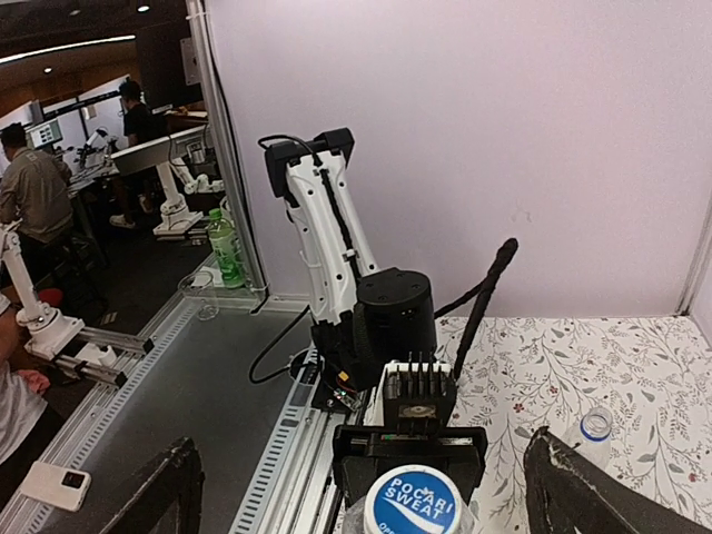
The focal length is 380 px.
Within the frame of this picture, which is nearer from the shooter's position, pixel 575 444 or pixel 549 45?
pixel 575 444

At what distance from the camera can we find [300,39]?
23.31 inches

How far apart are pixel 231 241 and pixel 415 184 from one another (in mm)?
469

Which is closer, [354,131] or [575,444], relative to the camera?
[575,444]

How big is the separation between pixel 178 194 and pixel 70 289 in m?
2.360

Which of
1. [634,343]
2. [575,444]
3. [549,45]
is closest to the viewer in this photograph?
[575,444]

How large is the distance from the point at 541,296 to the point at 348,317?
22.54 inches

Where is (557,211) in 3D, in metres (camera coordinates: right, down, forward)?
(0.385, -0.102, 0.656)

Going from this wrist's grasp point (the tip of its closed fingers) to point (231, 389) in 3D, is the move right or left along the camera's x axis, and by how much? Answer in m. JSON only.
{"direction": "left", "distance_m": 0.233}

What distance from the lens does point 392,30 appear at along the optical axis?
55.6 centimetres

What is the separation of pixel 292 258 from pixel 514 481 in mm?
628

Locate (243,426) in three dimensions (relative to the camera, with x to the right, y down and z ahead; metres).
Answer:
(-0.191, 0.269, 0.574)

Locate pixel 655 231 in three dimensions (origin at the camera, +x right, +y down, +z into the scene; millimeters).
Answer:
(618, -68, 617)

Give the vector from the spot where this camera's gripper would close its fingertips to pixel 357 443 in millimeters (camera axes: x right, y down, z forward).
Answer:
(-1, 61, 129)

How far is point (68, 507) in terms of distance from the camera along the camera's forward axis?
15.90 inches

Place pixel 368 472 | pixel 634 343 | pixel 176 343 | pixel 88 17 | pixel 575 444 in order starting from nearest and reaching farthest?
pixel 368 472 → pixel 575 444 → pixel 634 343 → pixel 176 343 → pixel 88 17

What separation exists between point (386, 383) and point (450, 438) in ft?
0.245

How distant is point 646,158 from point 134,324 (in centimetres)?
263.8

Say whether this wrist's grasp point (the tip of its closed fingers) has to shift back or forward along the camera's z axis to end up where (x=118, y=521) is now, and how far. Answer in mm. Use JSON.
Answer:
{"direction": "back", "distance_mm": 41}

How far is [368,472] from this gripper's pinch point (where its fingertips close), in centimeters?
12.7

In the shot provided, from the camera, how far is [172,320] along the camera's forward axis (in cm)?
85.5

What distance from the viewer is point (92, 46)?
342.4 cm

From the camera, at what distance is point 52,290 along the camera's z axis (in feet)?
6.787

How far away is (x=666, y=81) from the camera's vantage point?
1.539ft

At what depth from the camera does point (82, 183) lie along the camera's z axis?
9.017ft

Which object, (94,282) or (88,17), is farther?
(88,17)

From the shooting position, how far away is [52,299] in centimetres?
203.7
